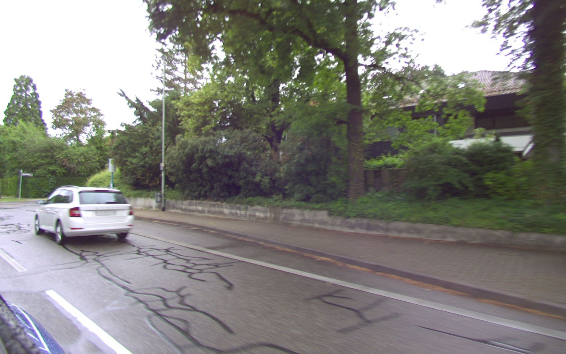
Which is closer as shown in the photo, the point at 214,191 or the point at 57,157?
the point at 214,191

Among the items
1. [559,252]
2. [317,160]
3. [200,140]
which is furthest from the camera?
[200,140]

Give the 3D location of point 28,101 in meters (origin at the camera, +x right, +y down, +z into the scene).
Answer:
(-38.42, -11.01, 45.37)

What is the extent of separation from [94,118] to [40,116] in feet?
56.9

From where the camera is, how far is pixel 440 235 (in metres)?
7.92

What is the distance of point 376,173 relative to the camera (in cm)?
1242

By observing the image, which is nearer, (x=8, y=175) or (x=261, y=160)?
(x=261, y=160)

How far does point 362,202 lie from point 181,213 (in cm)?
1005

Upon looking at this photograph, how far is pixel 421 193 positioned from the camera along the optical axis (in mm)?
9495

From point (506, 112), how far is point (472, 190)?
1342 cm

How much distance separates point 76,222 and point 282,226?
6.31 metres

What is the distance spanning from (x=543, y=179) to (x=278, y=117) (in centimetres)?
1150

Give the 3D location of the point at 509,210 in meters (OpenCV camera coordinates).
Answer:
(5.56, 0.81, 7.62)

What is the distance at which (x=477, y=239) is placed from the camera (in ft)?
24.5

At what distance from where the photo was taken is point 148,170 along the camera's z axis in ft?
61.1

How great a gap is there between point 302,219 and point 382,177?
3.95 m

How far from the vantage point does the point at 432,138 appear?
16959 mm

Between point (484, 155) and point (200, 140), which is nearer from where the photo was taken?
point (484, 155)

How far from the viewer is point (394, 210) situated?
878 centimetres

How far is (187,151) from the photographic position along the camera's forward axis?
13.9 m

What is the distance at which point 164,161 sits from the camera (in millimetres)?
17176

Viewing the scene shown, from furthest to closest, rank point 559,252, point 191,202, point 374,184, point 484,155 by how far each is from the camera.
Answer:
point 191,202 > point 374,184 > point 484,155 > point 559,252

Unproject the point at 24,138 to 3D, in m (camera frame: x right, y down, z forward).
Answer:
(-29.77, -4.27, 34.66)
